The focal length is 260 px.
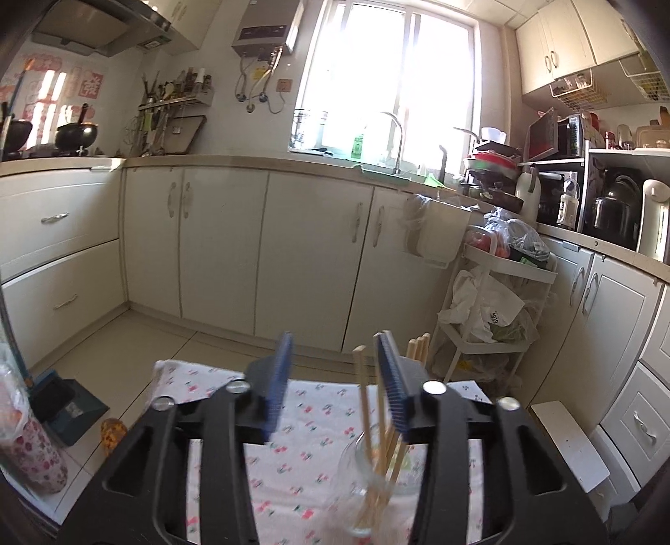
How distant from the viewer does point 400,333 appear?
0.993 m

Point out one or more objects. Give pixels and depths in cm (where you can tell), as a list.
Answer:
- white trolley (511, 268): 63.6 cm
- dustpan (63, 406)
- white stool (569, 439)
- floral bottle (29, 452)
- jar (377, 481): 12.3 cm

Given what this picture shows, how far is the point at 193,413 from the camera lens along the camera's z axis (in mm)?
67

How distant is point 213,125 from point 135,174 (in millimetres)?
628

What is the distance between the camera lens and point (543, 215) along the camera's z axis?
940 millimetres

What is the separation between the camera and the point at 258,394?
0.074m

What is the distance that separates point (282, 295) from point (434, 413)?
3.099 ft

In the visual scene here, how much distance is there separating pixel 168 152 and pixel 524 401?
85.01 inches

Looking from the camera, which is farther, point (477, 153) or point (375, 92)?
point (375, 92)

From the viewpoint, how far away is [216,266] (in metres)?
0.956

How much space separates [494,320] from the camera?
680 millimetres

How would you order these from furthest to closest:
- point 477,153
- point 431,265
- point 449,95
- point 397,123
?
point 449,95 → point 397,123 → point 477,153 → point 431,265

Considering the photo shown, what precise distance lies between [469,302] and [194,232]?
1028 mm

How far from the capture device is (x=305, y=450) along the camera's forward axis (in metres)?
0.246

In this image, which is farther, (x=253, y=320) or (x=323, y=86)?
(x=323, y=86)

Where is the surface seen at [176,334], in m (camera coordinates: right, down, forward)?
(-0.723, 0.286, 1.007)

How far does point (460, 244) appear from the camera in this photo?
0.806m

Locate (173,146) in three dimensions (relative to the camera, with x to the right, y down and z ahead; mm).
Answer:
(-928, -731, 1161)
